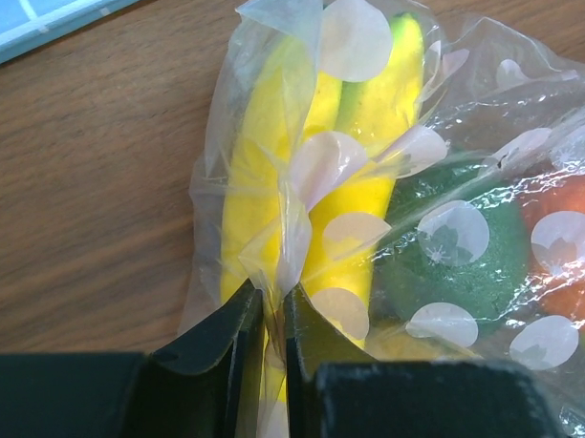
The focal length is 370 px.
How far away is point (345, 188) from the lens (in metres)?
0.174

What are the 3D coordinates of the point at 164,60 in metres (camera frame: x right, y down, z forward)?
(-0.055, -0.068, 0.160)

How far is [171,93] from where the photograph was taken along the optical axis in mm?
165

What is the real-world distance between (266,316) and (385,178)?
0.096m

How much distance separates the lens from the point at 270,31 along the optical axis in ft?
0.521

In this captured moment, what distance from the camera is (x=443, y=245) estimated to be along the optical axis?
20.6 centimetres

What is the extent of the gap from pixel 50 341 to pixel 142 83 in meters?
0.136

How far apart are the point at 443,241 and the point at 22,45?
0.213 meters

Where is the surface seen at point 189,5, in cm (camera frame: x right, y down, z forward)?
(-4.3, -9.0, 15.6)

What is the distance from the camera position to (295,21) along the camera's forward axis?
159 mm

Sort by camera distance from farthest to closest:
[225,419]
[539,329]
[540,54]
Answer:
1. [539,329]
2. [540,54]
3. [225,419]

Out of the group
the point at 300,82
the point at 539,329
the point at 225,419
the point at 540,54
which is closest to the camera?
the point at 225,419

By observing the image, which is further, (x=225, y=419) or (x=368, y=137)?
(x=368, y=137)

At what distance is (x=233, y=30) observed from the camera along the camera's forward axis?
0.530ft

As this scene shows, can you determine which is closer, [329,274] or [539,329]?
[329,274]

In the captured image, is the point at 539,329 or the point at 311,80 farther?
the point at 539,329

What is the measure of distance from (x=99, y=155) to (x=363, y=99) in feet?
0.395

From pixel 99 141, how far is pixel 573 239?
10.17 inches

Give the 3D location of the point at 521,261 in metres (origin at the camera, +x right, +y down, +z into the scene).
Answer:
(0.135, 0.025, 0.217)

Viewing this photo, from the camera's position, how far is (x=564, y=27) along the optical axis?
0.187 meters

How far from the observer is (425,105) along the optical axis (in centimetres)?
18.7

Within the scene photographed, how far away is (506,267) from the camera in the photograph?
0.709 feet

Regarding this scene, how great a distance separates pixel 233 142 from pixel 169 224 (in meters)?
0.054
